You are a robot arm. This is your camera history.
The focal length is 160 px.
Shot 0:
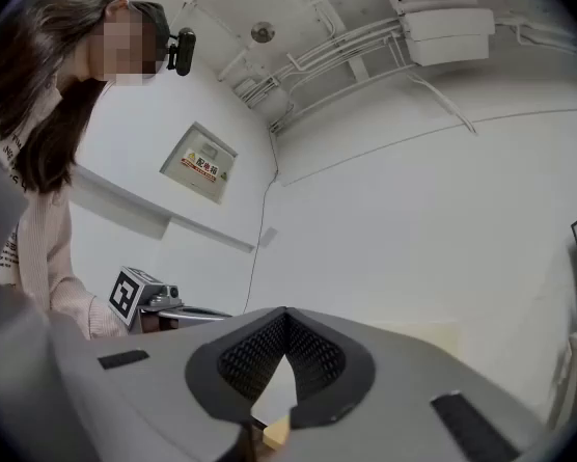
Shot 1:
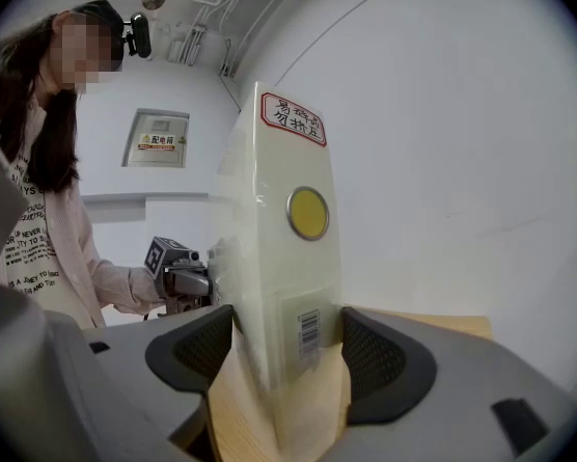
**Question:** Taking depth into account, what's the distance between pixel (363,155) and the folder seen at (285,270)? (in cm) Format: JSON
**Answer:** {"result_cm": 58}

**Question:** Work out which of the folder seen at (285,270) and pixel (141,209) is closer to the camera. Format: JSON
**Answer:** {"result": "folder seen at (285,270)"}

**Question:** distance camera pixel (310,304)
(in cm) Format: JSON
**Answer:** {"result_cm": 7}

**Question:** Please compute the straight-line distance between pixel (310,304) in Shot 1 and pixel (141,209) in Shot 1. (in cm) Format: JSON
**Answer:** {"result_cm": 124}

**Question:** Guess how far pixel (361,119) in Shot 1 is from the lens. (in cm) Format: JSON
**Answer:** {"result_cm": 47}

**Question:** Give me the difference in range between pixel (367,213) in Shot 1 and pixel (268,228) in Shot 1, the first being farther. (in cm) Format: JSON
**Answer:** {"result_cm": 45}

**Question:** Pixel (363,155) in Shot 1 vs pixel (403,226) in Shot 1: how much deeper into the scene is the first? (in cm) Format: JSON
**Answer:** {"result_cm": 7}

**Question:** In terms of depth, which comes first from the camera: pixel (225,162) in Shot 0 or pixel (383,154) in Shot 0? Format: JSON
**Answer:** {"result": "pixel (383,154) in Shot 0"}

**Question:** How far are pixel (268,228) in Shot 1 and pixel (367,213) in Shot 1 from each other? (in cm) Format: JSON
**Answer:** {"result_cm": 53}

